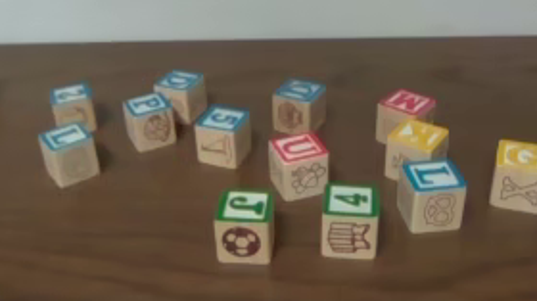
Q: Jaw opening for the cube located at (244, 225) in cm?
A: 3.1cm
Q: how far is it the pale block located at (526, 160) to the cube located at (244, 225)
Use cm.
A: 17.2cm
